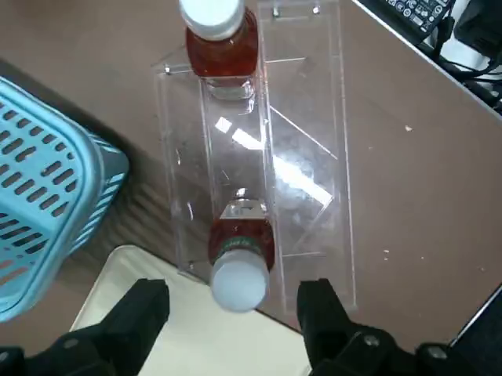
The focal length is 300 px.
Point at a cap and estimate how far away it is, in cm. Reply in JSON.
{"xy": [239, 276], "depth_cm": 20.3}
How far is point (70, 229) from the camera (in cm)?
30.1
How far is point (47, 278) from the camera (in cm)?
31.0
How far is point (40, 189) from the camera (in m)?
0.472
